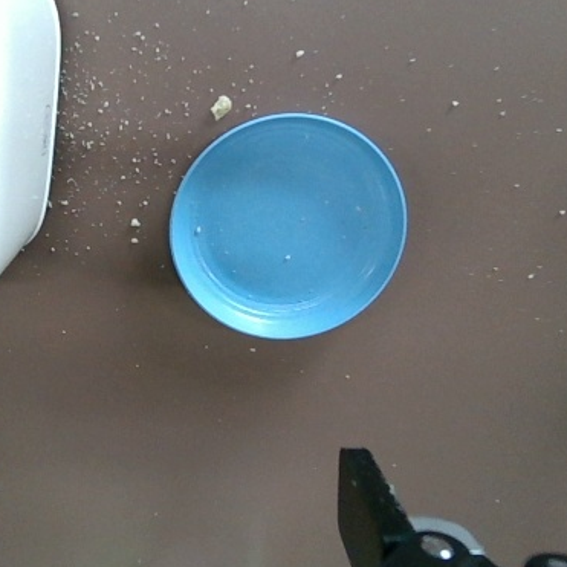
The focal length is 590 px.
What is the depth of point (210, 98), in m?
0.477
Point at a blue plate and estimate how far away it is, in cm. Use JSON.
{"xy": [288, 211], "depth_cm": 50.4}
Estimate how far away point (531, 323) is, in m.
0.555
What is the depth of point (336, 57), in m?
0.469
